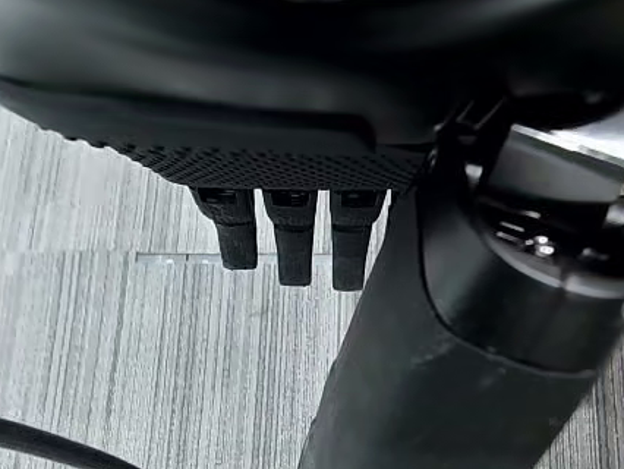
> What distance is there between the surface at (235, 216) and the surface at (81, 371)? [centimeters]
It comes to 52.7 cm.
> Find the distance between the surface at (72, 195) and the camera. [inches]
25.6 in or so.
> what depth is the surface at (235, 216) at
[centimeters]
It's 15.3 cm away.
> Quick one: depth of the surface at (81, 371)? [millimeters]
Its depth is about 570 mm.
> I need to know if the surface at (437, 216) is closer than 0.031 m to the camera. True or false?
false
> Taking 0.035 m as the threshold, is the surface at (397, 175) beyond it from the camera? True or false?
true
